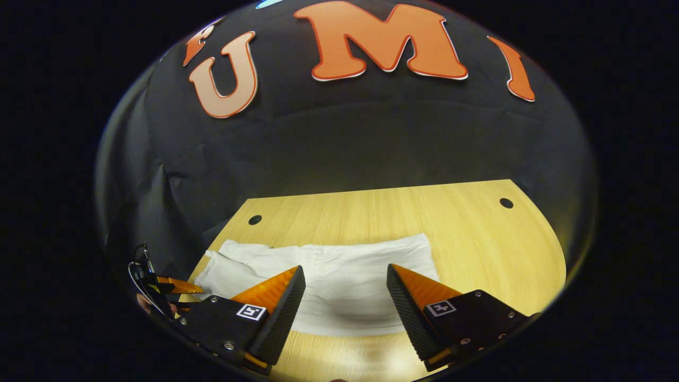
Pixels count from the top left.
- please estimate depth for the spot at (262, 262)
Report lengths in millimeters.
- 349 mm.
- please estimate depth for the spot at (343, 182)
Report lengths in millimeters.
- 559 mm.
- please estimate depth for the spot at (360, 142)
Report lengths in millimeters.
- 431 mm.
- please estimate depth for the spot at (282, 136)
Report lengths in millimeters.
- 436 mm.
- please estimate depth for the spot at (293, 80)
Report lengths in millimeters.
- 302 mm.
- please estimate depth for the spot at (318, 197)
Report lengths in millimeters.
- 615 mm.
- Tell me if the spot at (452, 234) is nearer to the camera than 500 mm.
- Yes.
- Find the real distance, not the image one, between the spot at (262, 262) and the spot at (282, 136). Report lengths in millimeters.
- 386 mm.
